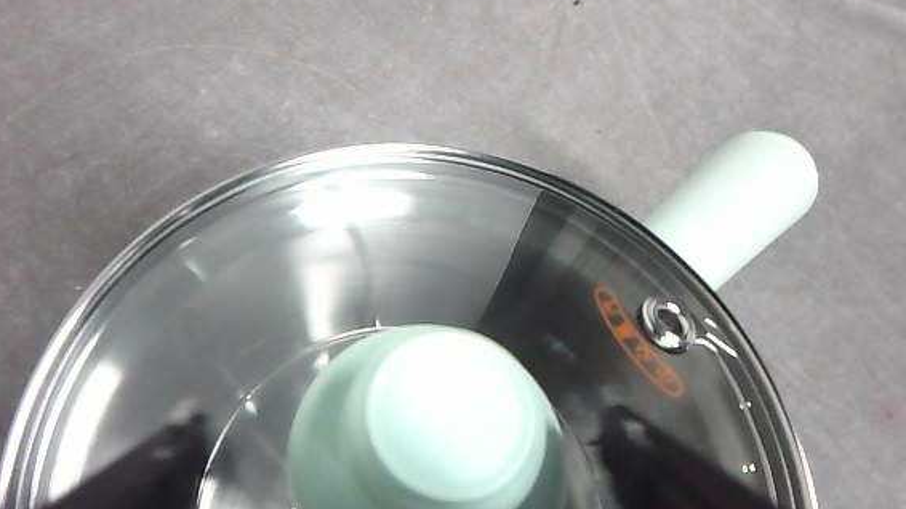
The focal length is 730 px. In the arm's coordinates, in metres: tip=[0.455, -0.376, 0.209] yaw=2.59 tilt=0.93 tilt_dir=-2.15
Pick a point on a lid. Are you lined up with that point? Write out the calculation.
Lid: at (317, 252)
Spot straight below the gripper: (411, 431)
Offset right in the picture ≈ -0.021 m
Offset up in the picture ≈ 0.054 m
Picture right, in the arm's axes = (cos(yaw), sin(yaw)) = (cos(2.59), sin(2.59)) = (-0.852, 0.524)
Picture up, in the arm's axes = (-sin(yaw), cos(yaw)) = (-0.524, -0.852)
Move = offset right × picture right + offset up × picture up = -0.021 × (-0.852, 0.524) + 0.054 × (-0.524, -0.852) = (-0.010, -0.057) m
Target = tip + move = (0.455, -0.376) + (-0.010, -0.057) = (0.445, -0.433) m
Length of the move = √((-0.010)² + (-0.057)²) = 0.058 m
Lined up (within 0.02 m)? 0.058 ≥ 0.02, so no
